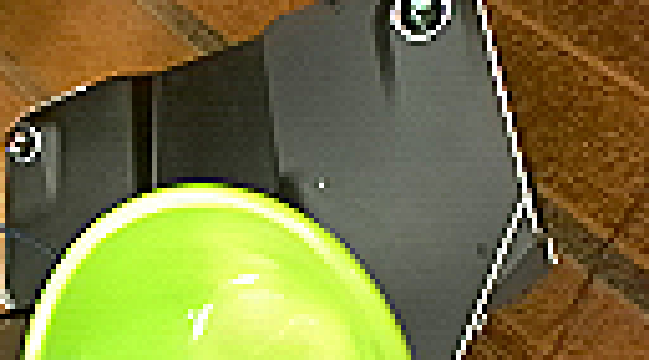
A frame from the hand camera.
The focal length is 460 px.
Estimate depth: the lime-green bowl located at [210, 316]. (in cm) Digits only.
16.1
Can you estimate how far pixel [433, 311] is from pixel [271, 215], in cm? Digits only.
29.2
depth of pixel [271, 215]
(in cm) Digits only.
13.6
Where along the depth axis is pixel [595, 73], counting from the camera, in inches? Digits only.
25.0
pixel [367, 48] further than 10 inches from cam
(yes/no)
yes
